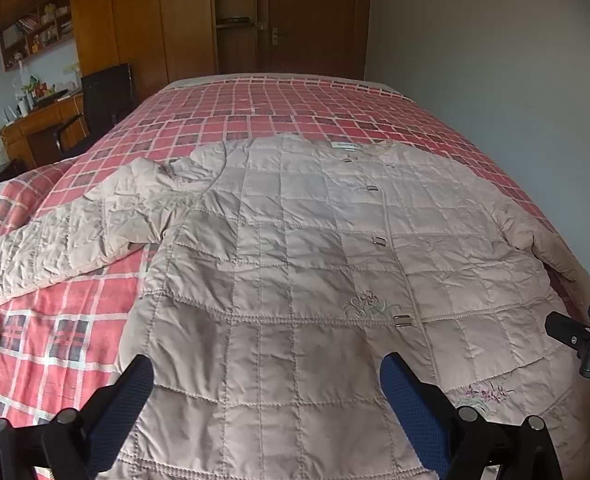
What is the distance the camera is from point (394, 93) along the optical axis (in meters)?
1.009

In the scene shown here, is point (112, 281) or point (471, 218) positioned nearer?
point (112, 281)

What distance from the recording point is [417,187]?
0.383 meters

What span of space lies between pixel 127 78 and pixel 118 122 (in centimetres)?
50.0

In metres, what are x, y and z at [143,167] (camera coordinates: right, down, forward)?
(-0.205, -0.106, 0.341)

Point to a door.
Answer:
(309, 23)

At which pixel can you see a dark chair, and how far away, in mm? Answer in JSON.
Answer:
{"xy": [106, 95], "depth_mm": 1599}

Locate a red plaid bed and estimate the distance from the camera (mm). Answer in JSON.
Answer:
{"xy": [267, 109], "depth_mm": 635}

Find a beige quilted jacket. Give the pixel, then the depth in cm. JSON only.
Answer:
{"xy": [290, 261], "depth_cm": 24.9}

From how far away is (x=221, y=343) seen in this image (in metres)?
0.184

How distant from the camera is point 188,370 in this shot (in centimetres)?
15.7

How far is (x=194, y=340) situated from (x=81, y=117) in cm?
246.4

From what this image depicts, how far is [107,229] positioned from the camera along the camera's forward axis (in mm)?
263

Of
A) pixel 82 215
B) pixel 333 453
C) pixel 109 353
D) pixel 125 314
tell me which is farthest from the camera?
pixel 82 215

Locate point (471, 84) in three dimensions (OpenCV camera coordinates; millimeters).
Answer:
(948, -849, 1115)

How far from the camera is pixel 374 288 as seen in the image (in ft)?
0.766

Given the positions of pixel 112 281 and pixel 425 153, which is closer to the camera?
pixel 112 281

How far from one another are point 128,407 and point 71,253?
0.257m

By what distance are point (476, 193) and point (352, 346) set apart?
13.87 inches

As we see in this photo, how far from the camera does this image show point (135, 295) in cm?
22.6

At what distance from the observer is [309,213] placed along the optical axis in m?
0.310
